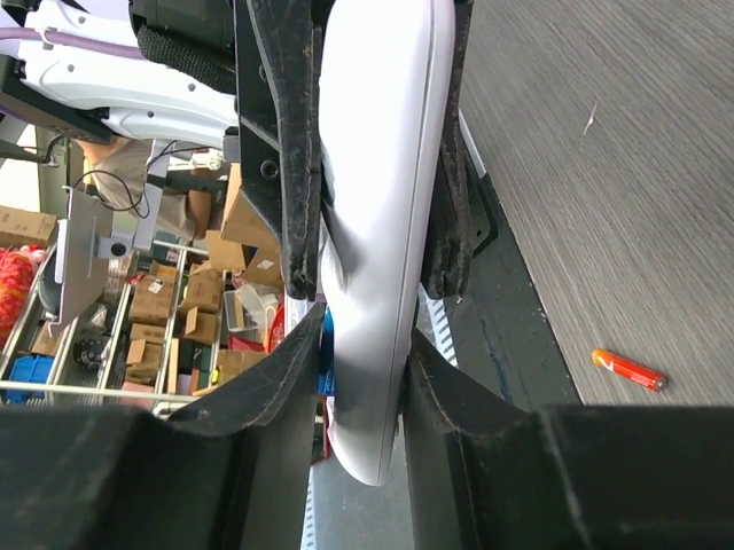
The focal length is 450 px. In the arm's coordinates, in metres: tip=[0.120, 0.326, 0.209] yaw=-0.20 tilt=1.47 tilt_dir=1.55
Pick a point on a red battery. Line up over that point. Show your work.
Red battery: pixel (646, 377)
Where the gripper would land: (693, 394)
Gap right in the image ≈ -0.018 m
Gap up in the image ≈ 0.012 m
Image right, in the arm's axes = (cos(yaw), sin(yaw)) = (cos(-0.20), sin(-0.20)) = (0.980, -0.199)
Image up, in the arm's axes = (-sin(yaw), cos(yaw)) = (0.199, 0.980)
Move = gap right · image right + gap up · image up = -0.018 · (0.980, -0.199) + 0.012 · (0.199, 0.980) = (-0.015, 0.015) m
Goal = tip + move = (0.120, 0.326) + (-0.015, 0.015) = (0.105, 0.341) m
Distance to move = √((-0.015)² + 0.015²) = 0.021 m
Already lined up (within 0.02 m)? 0.021 ≥ 0.02, so no
